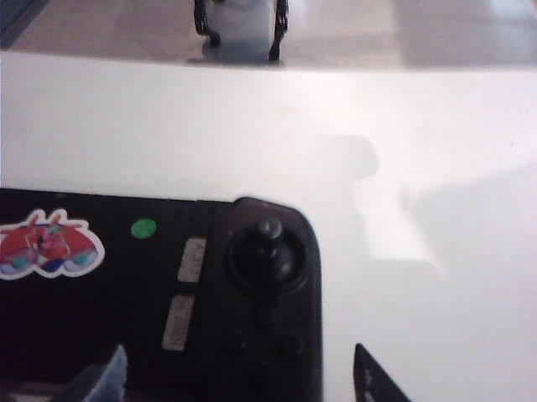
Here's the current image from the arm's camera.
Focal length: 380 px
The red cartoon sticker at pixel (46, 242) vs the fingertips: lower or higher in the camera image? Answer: The red cartoon sticker at pixel (46, 242) is higher in the camera image.
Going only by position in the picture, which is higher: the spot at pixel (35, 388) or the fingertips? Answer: The fingertips are higher in the picture.
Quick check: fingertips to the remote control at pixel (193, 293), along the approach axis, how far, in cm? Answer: 4.0 cm or so.
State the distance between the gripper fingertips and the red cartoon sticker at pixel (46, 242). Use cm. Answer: About 10.4 cm.
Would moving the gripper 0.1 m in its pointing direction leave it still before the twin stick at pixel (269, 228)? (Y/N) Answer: N
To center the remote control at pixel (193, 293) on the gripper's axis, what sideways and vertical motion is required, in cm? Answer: Move the gripper 2.2 cm left and 2.2 cm down.
